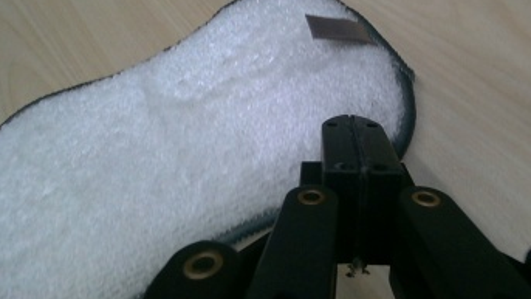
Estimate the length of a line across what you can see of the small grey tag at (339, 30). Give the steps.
Actual span ~ 2.8 cm
Edges: (309, 27), (373, 34)
Apparent span = sqrt((373 - 309)**2 + (34 - 27)**2) = 64 px
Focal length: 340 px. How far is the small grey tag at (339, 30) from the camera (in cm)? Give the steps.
Distance = focal length * actual span / apparent span = 340 * 2.8 / 64 = 14.9 cm
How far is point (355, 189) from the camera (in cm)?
7.4
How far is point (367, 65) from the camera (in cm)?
13.9
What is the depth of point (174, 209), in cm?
12.4
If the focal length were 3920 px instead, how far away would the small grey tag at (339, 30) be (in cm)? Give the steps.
Distance = focal length * actual span / apparent span = 3920 * 2.8 / 64 = 171.5 cm
